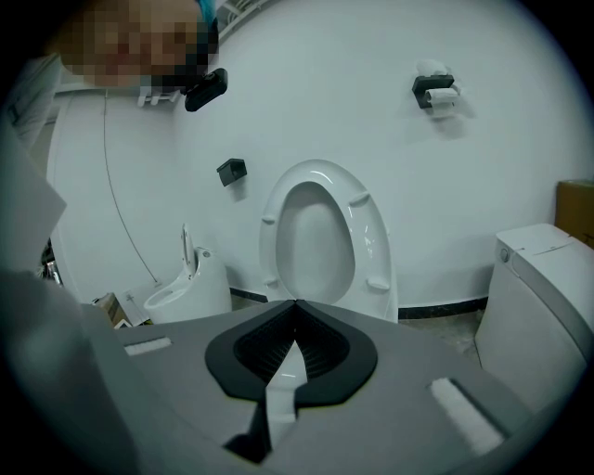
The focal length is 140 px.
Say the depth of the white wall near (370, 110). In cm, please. 44.1
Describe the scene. A wide-angle view shows a room with pale walls and several white toilet fixtures, including one in the middle with its seat raised. Dark holders are mounted on the wall, one with a roll of white paper. A grey and black gripper fills the foreground, and a person's blurred face is at the top left.
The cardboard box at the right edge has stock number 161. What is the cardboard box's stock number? 161
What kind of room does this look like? It looks like a bathroom or a room set up with toilets.
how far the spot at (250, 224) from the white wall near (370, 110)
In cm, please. 92.8
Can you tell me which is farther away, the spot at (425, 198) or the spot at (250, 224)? spot at (250, 224)
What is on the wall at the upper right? It is a dark holder with a roll of white toilet paper.
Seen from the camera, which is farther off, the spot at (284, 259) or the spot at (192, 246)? spot at (192, 246)
